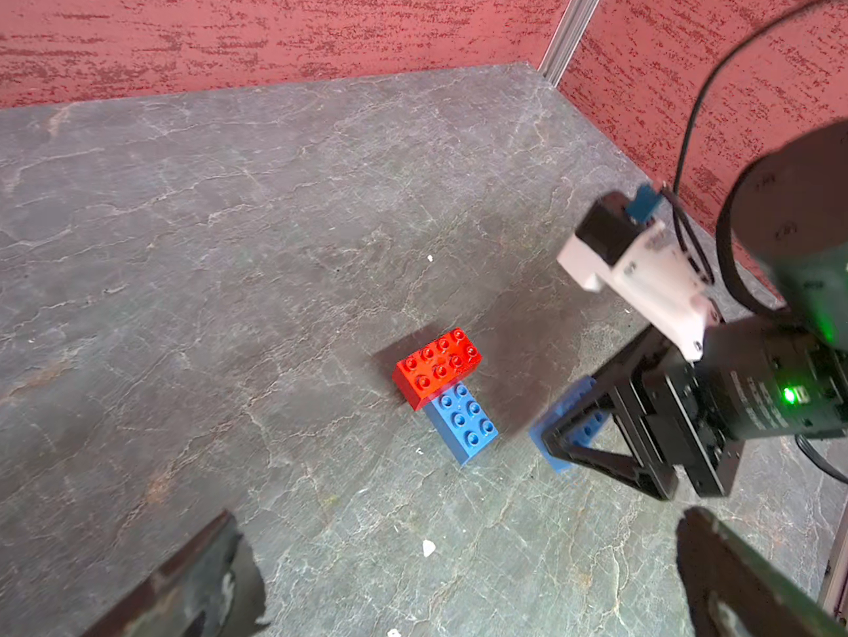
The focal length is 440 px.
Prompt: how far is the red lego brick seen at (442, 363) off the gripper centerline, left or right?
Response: left 0.015 m

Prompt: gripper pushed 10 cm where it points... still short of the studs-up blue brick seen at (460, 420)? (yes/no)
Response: yes

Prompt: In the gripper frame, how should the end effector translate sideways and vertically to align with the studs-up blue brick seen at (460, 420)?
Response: left 0.001 m; down 0.148 m

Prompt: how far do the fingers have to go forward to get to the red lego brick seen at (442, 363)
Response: 0.209 m

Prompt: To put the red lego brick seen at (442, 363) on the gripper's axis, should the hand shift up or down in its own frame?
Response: down

